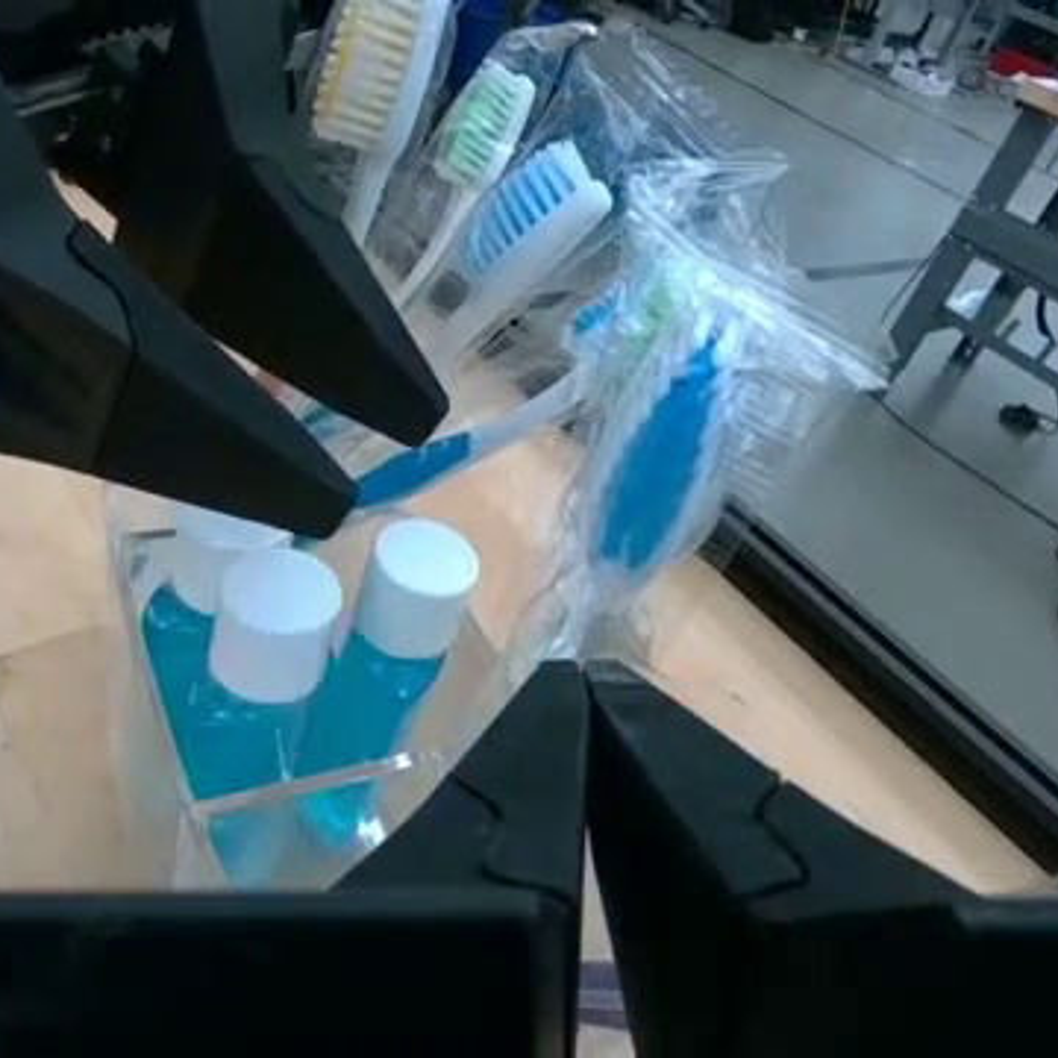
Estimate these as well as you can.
Q1. Does the white cap @ column 283, row 601 measure wider than 0.8 cm across?
A1. yep

Q2. Which has the larger depth value, the blue bottle @ column 427, row 568 or the pale toothbrush @ column 386, row 107? Use a full sentence.
A2. Between the blue bottle @ column 427, row 568 and the pale toothbrush @ column 386, row 107, the more distant from the lens is the blue bottle.

